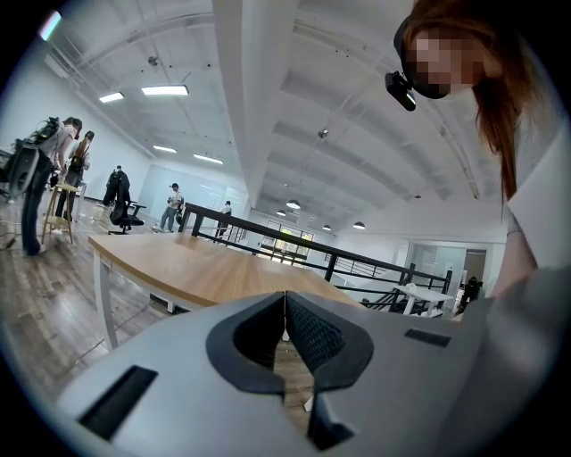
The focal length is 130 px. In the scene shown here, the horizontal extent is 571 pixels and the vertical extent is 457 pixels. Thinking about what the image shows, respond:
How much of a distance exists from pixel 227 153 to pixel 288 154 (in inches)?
114.29

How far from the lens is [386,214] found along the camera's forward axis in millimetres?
5418

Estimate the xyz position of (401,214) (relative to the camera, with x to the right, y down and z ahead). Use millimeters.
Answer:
(5029, -513, 4732)

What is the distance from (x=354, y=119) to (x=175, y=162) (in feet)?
23.79

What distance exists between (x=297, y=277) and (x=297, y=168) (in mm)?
4907

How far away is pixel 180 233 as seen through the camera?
1033 mm

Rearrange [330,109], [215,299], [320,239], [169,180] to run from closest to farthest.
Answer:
[215,299], [330,109], [169,180], [320,239]

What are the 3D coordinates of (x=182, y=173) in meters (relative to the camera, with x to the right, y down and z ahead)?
(-4.804, -2.490, 5.206)

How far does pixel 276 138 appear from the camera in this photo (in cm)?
379.0

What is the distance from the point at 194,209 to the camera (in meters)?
1.15

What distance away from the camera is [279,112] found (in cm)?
275.7

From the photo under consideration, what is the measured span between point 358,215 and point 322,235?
7.570ft

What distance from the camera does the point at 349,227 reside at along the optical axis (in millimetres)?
7281

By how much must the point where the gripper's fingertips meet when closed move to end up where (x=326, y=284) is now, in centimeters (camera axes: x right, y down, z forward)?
(27.7, 33.9, 74.4)

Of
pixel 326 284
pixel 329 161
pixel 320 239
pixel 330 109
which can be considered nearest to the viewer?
pixel 326 284

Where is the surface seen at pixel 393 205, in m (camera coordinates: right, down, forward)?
(4.919, -0.951, 5.156)

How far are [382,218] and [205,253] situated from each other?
7.07 metres

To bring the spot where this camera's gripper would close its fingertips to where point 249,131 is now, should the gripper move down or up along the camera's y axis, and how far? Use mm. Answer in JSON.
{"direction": "up", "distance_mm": 1520}

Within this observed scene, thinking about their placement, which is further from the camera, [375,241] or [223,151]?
[375,241]

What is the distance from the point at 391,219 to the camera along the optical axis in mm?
5185

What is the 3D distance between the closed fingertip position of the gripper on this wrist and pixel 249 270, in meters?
0.67

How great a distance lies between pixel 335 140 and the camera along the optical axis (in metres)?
3.22

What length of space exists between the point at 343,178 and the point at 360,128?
2504 millimetres

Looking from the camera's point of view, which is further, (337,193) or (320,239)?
(320,239)

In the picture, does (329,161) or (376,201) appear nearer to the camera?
(329,161)

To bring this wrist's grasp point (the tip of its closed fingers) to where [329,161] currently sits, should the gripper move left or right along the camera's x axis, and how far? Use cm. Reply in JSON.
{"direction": "right", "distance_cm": 148.1}

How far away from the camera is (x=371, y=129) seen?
2292 millimetres
